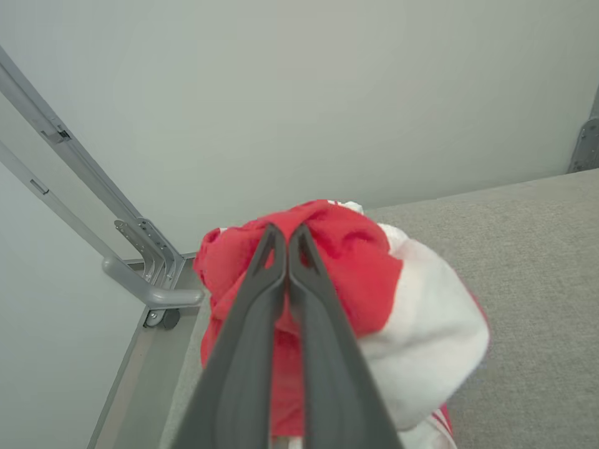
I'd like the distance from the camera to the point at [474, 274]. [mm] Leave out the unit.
268
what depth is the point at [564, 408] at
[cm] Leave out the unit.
19
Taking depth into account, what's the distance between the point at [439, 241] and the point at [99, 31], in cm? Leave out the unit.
57
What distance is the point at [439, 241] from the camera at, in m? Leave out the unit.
0.31
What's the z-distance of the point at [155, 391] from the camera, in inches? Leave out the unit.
26
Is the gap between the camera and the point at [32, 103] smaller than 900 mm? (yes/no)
yes
